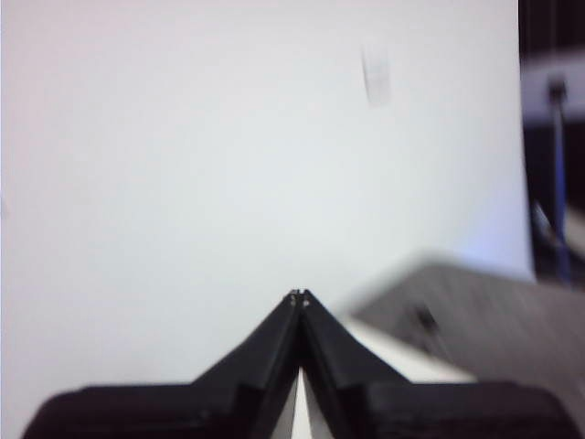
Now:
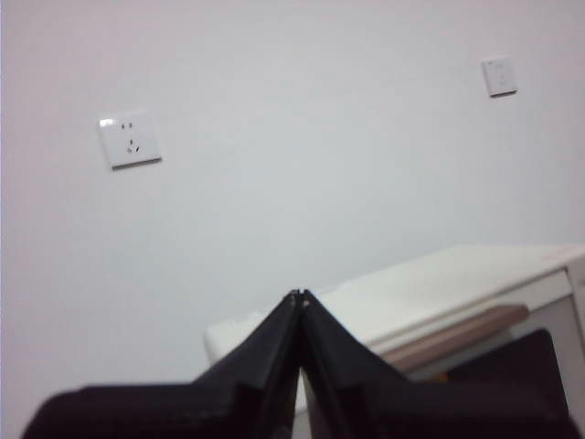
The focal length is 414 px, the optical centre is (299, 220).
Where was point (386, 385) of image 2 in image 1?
on the gripper
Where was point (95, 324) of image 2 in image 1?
out of view
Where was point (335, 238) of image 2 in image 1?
[219, 271]
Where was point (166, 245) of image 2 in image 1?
[24, 316]
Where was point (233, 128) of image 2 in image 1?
[98, 167]
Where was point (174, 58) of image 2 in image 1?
[10, 82]
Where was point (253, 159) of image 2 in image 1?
[126, 201]
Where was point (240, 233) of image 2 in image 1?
[115, 286]
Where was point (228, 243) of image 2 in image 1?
[101, 299]
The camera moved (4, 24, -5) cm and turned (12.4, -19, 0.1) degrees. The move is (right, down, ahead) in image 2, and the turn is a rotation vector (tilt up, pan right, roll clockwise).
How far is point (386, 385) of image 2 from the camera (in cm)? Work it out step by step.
Match in image 1: it moves with the camera, so can't triangulate
Depth by eye ~ 5.7 cm
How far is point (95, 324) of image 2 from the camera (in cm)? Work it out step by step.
Match in image 1: out of view, so can't triangulate
Depth by eye ~ 67.7 cm
